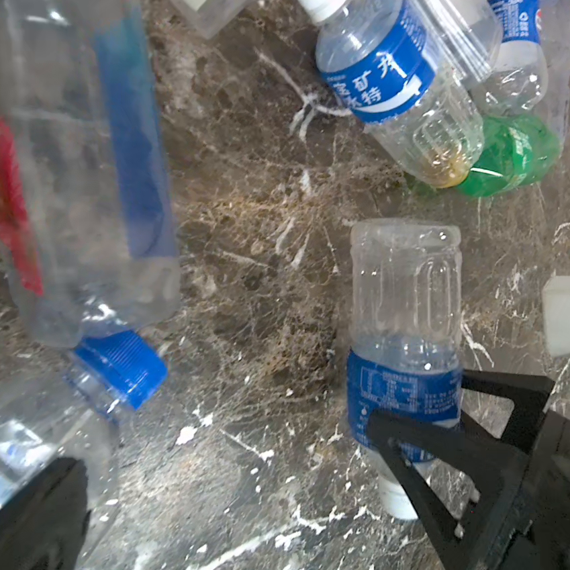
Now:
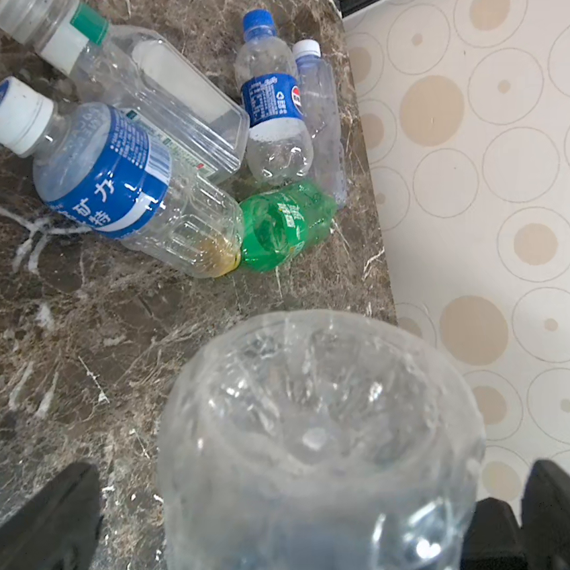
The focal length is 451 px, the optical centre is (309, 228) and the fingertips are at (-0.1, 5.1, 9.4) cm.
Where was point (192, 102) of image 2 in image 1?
[458, 2]
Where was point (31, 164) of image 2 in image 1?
[317, 38]
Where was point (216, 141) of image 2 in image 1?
[473, 46]
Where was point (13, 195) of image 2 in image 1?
[296, 66]
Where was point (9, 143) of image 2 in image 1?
[313, 9]
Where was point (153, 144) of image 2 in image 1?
[429, 30]
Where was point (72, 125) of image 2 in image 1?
[366, 1]
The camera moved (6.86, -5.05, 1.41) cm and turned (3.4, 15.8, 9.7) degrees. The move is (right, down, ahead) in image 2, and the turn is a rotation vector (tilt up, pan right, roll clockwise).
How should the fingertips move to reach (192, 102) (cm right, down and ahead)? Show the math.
Same point in image 1: (458, 2)
Lens distortion: small
With the camera's turn undone = (458, 2) rotated by (-3.4, -15.8, -9.7) degrees = (292, 32)
Disparity in x = 292 - 192 = 100 px
Pixels from centre = 292 - 309 = -17 px
Depth = (focal length * move right - pixels from centre * move ahead) / disparity = (451 * 6.86 - (-17) * 1.41) / 100 = (3093.86 - (-23.97)) / 100 = 3117.83 / 100 = 31.2 cm
Right of the camera ≈ -8.1 cm
Down from the camera ≈ -8.2 cm
From the fingertips = (right, down, depth) - fingertips = (-8.1, -8.2, 31.2) - (-0.1, 5.1, 9.4) = (-8.0, -13.3, 21.8) cm
Would closing now pinch that exact spot? no
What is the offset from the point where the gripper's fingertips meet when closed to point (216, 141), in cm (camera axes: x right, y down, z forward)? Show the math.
Same point in image 1: (473, 46)
Lens distortion: small
With the camera's turn undone = (473, 46) rotated by (-3.4, -15.8, -9.7) degrees = (313, 71)
Disparity in x = 313 - 216 = 97 px
Pixels from centre = 313 - 309 = 4 px
Depth = (focal length * move right - pixels from centre * move ahead) / disparity = (451 * 6.86 - 4 * 1.41) / 97 = (3093.86 - 5.64) / 97 = 3088.22 / 97 = 31.8 cm
Right of the camera ≈ -6.6 cm
Down from the camera ≈ -5.7 cm
From the fingertips = (right, down, depth) - fingertips = (-6.6, -5.7, 31.8) - (-0.1, 5.1, 9.4) = (-6.5, -10.8, 22.4) cm
Would closing now pinch that exact spot? no
